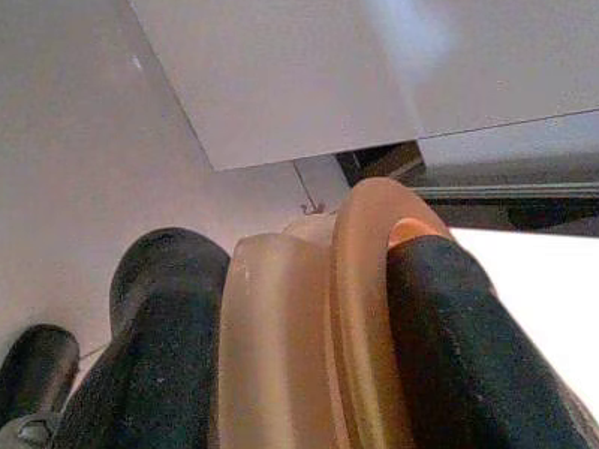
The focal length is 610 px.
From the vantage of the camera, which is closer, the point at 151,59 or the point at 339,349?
the point at 339,349

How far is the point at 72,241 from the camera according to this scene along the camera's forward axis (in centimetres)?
59.3

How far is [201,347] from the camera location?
6.8 cm

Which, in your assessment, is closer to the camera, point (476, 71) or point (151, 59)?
point (476, 71)

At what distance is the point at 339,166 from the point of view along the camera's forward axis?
68.9cm

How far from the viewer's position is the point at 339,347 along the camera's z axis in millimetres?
72

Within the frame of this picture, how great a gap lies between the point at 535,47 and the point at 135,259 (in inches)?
6.72

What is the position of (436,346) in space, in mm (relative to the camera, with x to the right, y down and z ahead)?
(15, 14, 68)

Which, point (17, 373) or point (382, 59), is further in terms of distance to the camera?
point (17, 373)

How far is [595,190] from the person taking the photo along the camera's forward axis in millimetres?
400

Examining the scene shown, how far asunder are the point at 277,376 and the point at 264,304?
0.01 m

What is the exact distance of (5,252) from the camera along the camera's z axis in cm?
57.0

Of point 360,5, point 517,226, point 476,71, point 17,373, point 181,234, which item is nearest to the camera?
point 181,234

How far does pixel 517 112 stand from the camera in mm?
234

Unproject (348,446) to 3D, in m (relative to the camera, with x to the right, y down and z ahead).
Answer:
(0.005, 0.024, 0.066)

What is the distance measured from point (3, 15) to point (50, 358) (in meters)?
0.33

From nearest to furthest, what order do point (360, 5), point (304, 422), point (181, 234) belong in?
1. point (304, 422)
2. point (181, 234)
3. point (360, 5)

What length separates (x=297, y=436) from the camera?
65mm

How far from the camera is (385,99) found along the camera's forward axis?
301 mm

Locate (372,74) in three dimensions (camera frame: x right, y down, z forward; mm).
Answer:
(36, -74, 299)

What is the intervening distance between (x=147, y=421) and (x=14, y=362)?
0.58 m

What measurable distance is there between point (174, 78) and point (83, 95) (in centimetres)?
9.2

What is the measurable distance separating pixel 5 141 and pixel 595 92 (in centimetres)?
52.5
